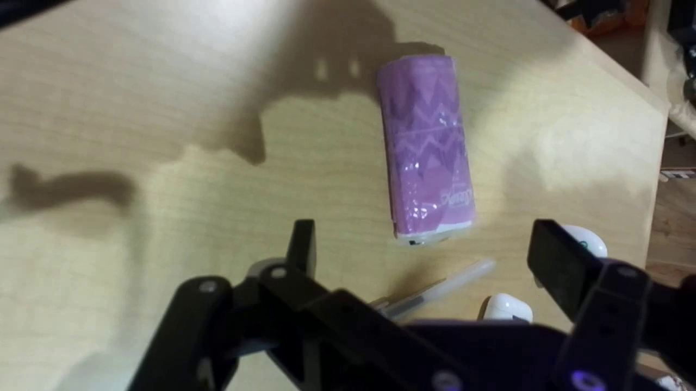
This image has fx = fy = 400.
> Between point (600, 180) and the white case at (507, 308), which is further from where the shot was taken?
point (600, 180)
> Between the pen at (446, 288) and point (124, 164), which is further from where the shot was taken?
the pen at (446, 288)
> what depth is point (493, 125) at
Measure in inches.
12.0 in
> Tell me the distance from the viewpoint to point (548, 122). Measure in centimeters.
34.1 cm
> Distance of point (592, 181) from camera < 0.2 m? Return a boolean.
false
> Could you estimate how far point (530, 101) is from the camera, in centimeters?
32.7 cm
